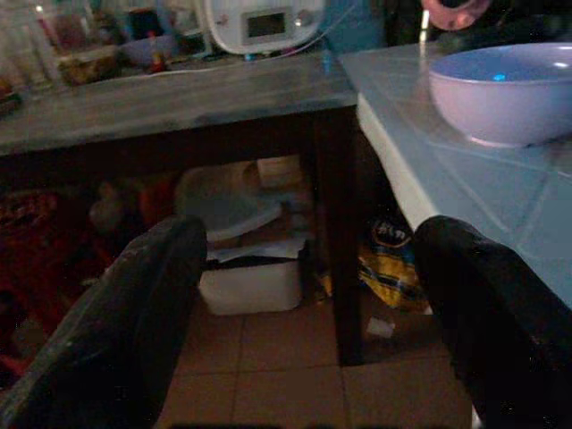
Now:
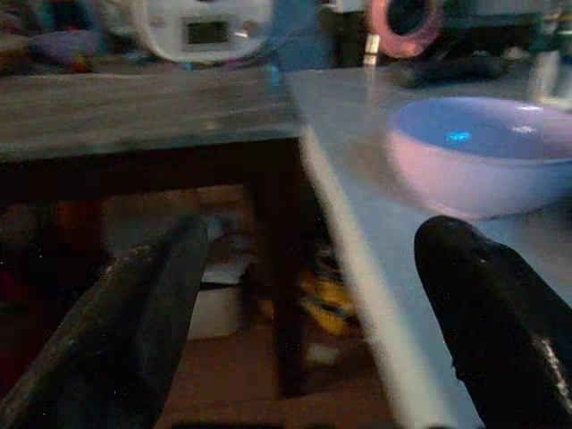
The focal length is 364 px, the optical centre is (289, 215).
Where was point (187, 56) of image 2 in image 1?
[248, 49]
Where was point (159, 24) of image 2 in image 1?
[223, 22]
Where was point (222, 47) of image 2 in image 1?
[280, 37]
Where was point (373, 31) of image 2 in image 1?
[423, 7]
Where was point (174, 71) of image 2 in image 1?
[238, 63]
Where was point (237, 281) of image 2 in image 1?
[296, 256]
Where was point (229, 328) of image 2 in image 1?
[289, 302]
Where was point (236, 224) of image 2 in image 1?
[294, 205]
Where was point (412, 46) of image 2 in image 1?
[463, 16]
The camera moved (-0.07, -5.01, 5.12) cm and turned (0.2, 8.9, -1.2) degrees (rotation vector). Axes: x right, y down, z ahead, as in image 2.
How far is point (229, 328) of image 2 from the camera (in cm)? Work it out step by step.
In image 1: (289, 302)
Lens distortion: small
Without the rotation = (289, 302) rotated by (-0.2, -8.9, 1.2) degrees = (230, 304)
Disparity in y = 304 - 328 = -24 px
Pixels from centre = 304 - 215 = 89 px
Depth = (focal length * move down - pixels from centre * move ahead) / disparity = (364 * (-5.01) - 89 * 5.12) / (-24) = (-1823.64 - 455.68) / (-24) = -2279.32 / (-24) = 95.0 cm
